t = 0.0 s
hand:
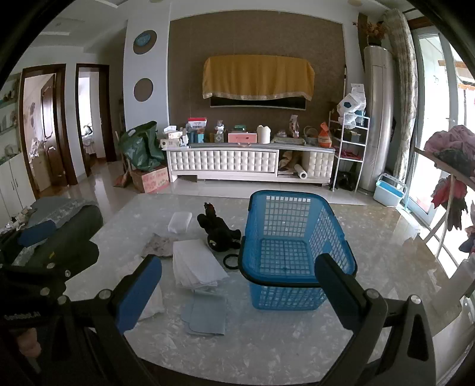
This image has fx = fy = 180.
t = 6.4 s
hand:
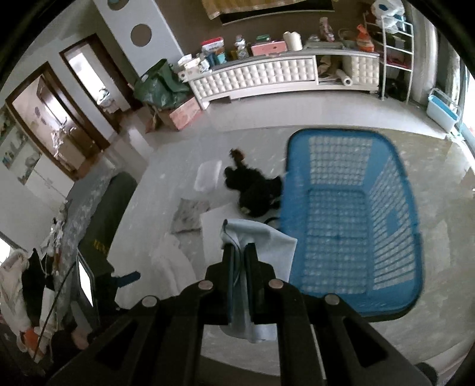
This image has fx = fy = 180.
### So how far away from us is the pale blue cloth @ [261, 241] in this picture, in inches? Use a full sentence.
The image puts the pale blue cloth @ [261, 241] at a depth of 5.1 in.

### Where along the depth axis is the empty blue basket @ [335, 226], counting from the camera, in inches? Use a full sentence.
From the viewpoint of this photo, the empty blue basket @ [335, 226] is 11.2 in away.

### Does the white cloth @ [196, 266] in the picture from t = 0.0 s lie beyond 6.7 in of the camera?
Yes.

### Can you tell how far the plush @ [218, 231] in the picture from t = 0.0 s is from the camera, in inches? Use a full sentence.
The depth of the plush @ [218, 231] in the picture from t = 0.0 s is 15.6 in.

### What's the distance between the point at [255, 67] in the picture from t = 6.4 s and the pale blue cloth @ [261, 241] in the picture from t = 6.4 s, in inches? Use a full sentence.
Measured in 3D, the distance from the point at [255, 67] in the picture from t = 6.4 s to the pale blue cloth @ [261, 241] in the picture from t = 6.4 s is 59.1 in.

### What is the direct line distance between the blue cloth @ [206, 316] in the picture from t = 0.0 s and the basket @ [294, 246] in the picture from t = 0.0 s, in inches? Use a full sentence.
In the real scene, the blue cloth @ [206, 316] in the picture from t = 0.0 s and the basket @ [294, 246] in the picture from t = 0.0 s are separated by 10.4 in, point to point.

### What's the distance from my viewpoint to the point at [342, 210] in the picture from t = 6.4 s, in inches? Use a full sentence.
The camera's distance to the point at [342, 210] in the picture from t = 6.4 s comes out to 11.6 in.

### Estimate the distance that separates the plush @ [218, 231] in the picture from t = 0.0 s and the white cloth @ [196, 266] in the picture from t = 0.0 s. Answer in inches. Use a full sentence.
The white cloth @ [196, 266] in the picture from t = 0.0 s lies at a distance from the plush @ [218, 231] in the picture from t = 0.0 s of about 3.6 in.

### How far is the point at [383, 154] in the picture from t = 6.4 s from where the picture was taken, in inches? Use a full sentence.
Seen from the camera, the point at [383, 154] in the picture from t = 6.4 s lies at a depth of 7.8 in.

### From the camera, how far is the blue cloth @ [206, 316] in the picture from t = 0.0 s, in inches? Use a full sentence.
From the lens, the blue cloth @ [206, 316] in the picture from t = 0.0 s is about 10.8 in away.

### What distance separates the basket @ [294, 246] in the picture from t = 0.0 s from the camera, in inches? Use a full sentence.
The estimated depth of the basket @ [294, 246] in the picture from t = 0.0 s from the camera is 16.9 in.

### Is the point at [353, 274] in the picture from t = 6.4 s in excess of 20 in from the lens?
No.

